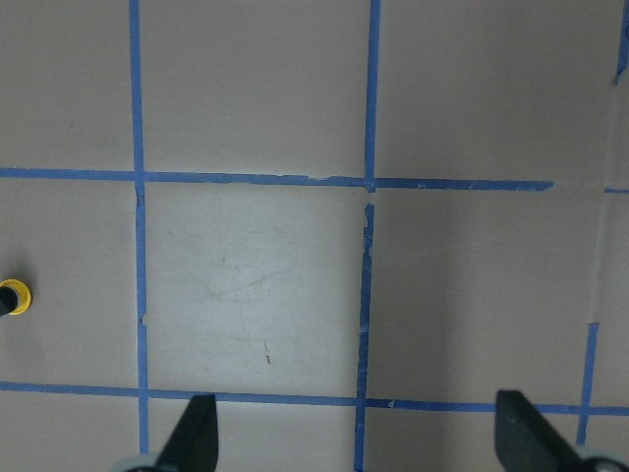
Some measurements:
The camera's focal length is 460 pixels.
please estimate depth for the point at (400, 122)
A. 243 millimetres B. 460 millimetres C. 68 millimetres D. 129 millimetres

B

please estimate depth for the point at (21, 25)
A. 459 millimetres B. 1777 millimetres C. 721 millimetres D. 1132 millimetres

A

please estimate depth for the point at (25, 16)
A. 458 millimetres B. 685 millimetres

A

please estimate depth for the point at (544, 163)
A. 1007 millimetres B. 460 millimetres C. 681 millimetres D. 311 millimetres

B

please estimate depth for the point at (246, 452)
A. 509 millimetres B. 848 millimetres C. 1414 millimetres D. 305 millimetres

A

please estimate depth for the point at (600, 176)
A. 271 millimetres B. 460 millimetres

B

